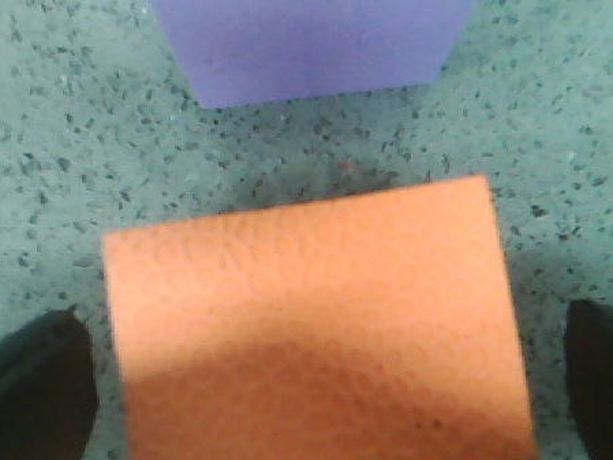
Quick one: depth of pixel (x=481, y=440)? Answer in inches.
roughly 3.8 inches
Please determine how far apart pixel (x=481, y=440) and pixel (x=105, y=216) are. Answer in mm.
roughly 104 millimetres
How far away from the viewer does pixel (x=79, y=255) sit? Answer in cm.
roughly 16.2 centimetres
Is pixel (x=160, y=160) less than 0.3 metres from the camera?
yep
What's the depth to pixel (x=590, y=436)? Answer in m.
roughly 0.093 metres
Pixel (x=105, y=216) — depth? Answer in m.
roughly 0.163 metres
